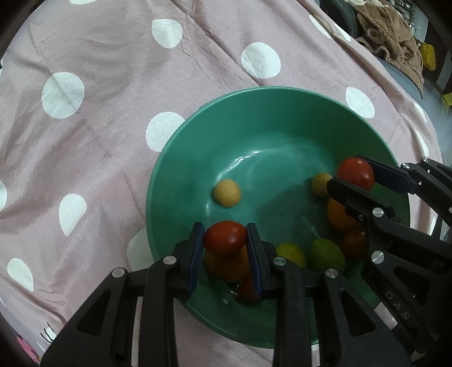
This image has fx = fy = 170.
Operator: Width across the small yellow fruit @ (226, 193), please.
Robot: I'd put it at 1.1 inches.
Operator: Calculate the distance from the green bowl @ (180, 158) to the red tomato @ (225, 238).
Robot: About 2.9 inches apart.
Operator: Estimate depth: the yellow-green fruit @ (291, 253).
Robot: Approximately 5.0 inches.
